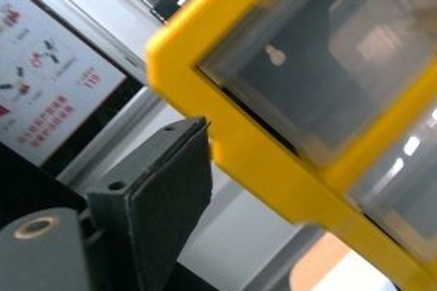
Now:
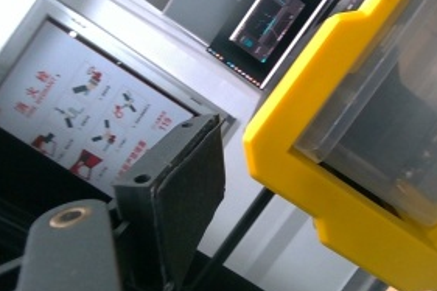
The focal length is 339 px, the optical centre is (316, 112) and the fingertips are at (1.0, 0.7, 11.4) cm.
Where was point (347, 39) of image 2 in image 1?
out of view
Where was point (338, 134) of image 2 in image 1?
[239, 65]
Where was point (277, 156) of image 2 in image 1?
[180, 71]
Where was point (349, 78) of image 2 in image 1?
[260, 13]
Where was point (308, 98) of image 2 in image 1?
[216, 21]
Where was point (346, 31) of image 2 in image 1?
out of view
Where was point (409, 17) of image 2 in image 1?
out of view
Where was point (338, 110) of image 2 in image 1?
[243, 42]
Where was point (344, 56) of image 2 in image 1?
out of view
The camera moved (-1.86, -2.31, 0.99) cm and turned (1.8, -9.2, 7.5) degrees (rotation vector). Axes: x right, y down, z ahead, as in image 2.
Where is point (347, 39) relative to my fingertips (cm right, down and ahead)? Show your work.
Same point in image 1: out of view, so can't triangulate
Depth by eye ≈ 12.8 cm
Right of the camera = (x - centre x) * depth / focal length = (347 - 316) * 12.8 / 339 = 1.2 cm
Down from the camera = (y - centre y) * depth / focal length = (39 - 112) * 12.8 / 339 = -2.8 cm
Offset = (right, down, depth) - fingertips = (1.2, -2.8, 12.8) - (1.0, 0.7, 11.4) = (0.2, -3.5, 1.4) cm
If I closed now, would that point be between the fingertips? no
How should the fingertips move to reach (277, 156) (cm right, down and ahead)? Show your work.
Same point in image 1: (180, 71)
Lens distortion: small
With the camera's turn undone = (180, 71) rotated by (-1.8, 9.2, -7.5) degrees = (237, 97)
Parallax in y = 97 - 156 = -59 px
Pixels from centre = 97 - 112 = -15 px
Depth = (focal length * move down - pixels from centre * move ahead) / parallax = (339 * (-2.31) - (-15) * 0.99) / (-59) = (-783.09 - (-14.85)) / (-59) = -768.24 / (-59) = 13.0 cm
Right of the camera = (x - centre x) * depth / focal length = (277 - 316) * 13.0 / 339 = -1.5 cm
Down from the camera = (y - centre y) * depth / focal length = (156 - 112) * 13.0 / 339 = 1.7 cm
Offset = (right, down, depth) - fingertips = (-1.5, 1.7, 13.0) - (1.0, 0.7, 11.4) = (-2.5, 1.0, 1.6) cm
If I closed now, would that point be between the fingertips? maybe
